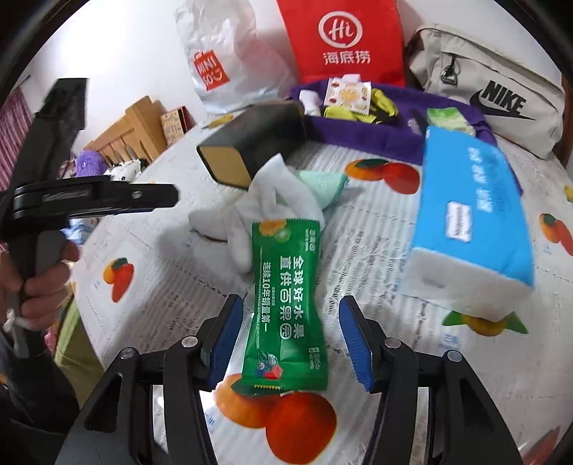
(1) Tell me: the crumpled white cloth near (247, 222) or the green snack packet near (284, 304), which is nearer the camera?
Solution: The green snack packet, it seems.
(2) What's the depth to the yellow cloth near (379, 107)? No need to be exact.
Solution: The depth is 258 millimetres.
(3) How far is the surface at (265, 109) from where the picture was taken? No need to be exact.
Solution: About 239 millimetres.
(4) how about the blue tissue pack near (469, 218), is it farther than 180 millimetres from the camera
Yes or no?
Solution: No.
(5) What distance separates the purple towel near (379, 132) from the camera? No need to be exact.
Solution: About 213 millimetres.
